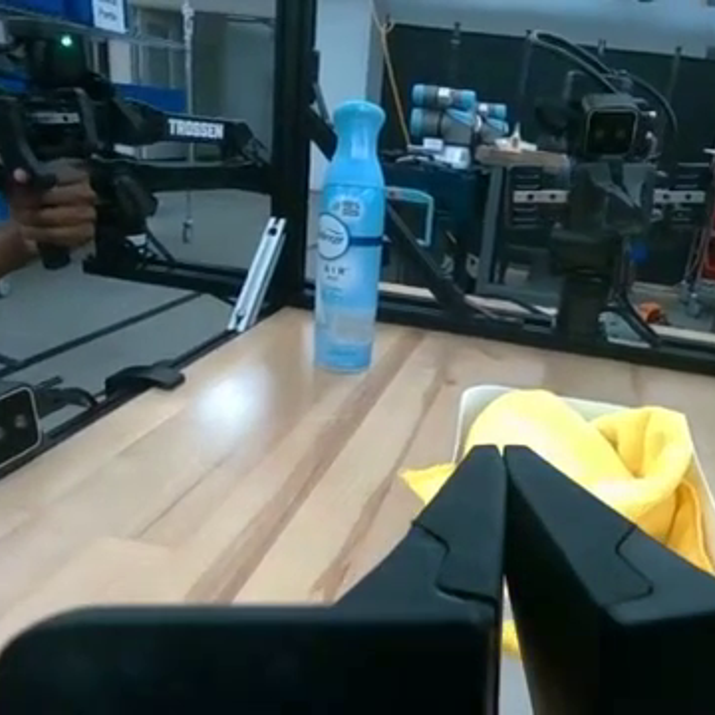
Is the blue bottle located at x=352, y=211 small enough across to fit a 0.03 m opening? no
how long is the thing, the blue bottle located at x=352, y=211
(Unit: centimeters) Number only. 23.8
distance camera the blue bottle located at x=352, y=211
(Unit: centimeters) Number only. 56.1
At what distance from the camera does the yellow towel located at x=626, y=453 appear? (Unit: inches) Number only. 14.5
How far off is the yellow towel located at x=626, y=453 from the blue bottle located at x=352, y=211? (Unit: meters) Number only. 0.323
